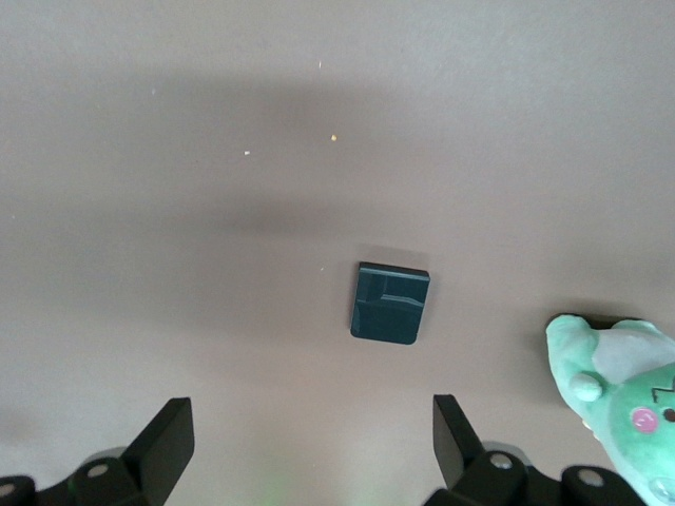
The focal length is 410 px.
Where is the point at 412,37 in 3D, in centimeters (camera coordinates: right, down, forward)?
(5.9, -17.7, 33.1)

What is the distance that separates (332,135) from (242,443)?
0.421m

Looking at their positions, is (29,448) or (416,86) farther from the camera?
(29,448)

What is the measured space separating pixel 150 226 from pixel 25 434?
0.416 m

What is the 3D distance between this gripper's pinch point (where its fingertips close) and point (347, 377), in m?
0.330

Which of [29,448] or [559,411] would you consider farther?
[29,448]

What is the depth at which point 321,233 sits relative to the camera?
1.346ft

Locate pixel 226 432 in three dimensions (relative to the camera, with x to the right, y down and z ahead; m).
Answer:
(-0.151, 0.237, 0.540)

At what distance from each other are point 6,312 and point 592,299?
666 millimetres

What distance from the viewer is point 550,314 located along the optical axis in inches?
16.58

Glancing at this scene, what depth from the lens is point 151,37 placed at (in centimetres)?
35.0

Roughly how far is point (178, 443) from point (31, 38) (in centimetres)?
40.5

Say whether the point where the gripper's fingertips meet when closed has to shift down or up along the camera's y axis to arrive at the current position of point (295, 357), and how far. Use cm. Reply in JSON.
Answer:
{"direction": "down", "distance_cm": 6.1}

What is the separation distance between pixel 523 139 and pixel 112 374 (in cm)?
54.3

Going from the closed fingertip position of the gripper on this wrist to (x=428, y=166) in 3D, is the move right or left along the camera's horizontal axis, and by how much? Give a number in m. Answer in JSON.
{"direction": "right", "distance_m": 0.092}

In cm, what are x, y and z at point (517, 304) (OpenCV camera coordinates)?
(18.3, 5.1, 42.0)

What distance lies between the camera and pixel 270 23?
0.337 metres

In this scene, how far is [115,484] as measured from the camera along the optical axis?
0.322 feet

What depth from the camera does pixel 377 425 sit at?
0.507 meters

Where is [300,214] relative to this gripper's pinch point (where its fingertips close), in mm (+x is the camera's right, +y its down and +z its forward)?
(-29, -99, 240)

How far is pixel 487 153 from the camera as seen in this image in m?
0.362

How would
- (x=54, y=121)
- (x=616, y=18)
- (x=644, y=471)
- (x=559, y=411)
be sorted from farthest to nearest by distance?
(x=559, y=411), (x=54, y=121), (x=616, y=18), (x=644, y=471)

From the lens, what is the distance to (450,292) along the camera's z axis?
16.64 inches

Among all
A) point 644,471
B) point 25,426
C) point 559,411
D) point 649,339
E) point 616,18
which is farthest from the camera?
point 25,426

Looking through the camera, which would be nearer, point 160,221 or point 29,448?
point 160,221

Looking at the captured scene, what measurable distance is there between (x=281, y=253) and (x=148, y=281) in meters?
0.159

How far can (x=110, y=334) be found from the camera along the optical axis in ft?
1.609
